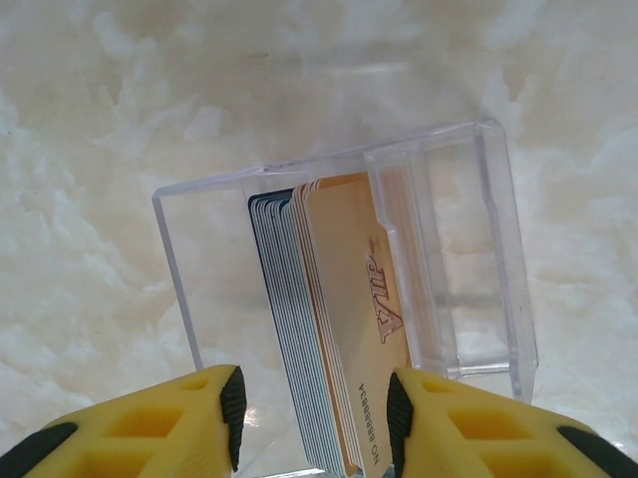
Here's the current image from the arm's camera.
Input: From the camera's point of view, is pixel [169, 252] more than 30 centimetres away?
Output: No
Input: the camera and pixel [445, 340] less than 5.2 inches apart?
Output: No
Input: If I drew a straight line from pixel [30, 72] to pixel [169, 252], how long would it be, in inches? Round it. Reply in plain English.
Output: The direct distance between pixel [30, 72] and pixel [169, 252] works out to 5 inches.
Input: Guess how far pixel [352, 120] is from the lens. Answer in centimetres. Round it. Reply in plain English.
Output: The distance between the lens and pixel [352, 120] is 17 centimetres.
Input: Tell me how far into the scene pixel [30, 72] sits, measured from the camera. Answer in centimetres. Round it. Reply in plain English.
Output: In camera coordinates, pixel [30, 72] has a depth of 19 centimetres.
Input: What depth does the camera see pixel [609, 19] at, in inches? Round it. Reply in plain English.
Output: Along the camera's viewing axis, pixel [609, 19] is 6 inches out.
